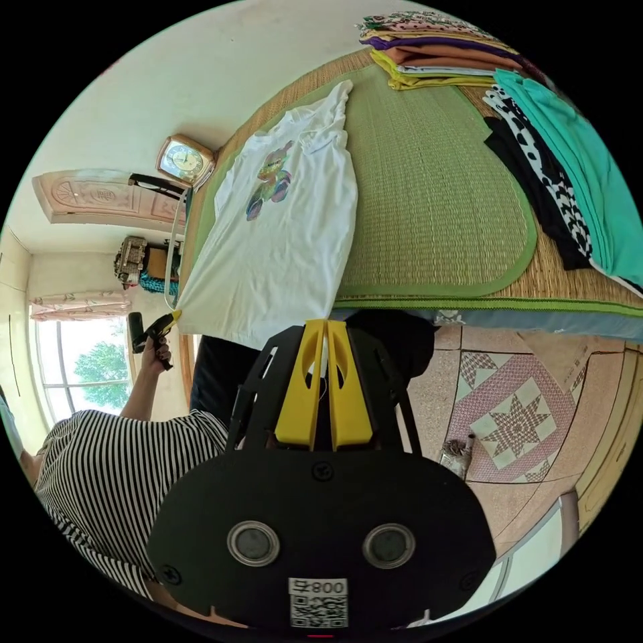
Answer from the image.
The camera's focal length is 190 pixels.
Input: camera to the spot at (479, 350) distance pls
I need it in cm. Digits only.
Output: 55
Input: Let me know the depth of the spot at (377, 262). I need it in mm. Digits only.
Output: 234
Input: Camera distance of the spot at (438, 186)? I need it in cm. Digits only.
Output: 18
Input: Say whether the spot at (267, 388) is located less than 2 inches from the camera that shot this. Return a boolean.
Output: false
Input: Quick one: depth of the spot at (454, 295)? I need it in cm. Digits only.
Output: 18
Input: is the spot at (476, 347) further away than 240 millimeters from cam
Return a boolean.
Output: true
